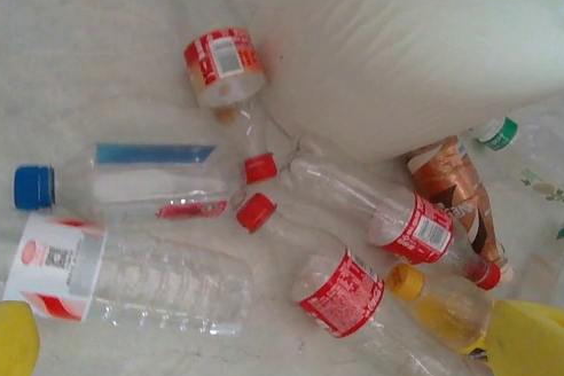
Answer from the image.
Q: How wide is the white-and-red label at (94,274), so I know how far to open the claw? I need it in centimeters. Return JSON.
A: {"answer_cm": 4.8}
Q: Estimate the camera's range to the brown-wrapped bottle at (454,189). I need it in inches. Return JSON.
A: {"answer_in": 17.2}
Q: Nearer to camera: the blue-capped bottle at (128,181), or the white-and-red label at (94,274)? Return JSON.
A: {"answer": "white-and-red label"}
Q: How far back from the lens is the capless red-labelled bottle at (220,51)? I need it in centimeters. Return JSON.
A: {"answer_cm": 36.9}
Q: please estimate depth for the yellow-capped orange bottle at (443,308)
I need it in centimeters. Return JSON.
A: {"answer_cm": 39.7}
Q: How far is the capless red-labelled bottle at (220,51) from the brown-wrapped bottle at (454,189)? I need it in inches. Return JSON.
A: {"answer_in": 10.3}
